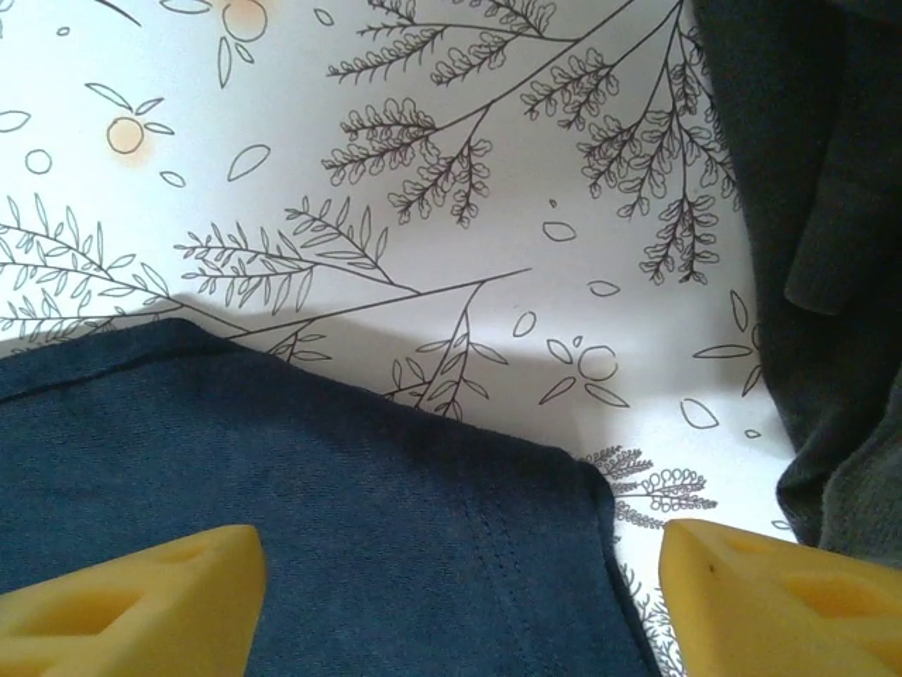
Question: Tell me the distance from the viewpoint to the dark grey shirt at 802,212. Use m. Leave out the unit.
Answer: 0.100

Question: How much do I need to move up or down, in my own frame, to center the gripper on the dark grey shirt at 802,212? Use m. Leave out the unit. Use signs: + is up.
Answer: +0.050

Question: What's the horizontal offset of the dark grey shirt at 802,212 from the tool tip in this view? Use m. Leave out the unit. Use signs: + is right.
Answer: +0.063

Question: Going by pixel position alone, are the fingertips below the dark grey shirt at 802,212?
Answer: yes

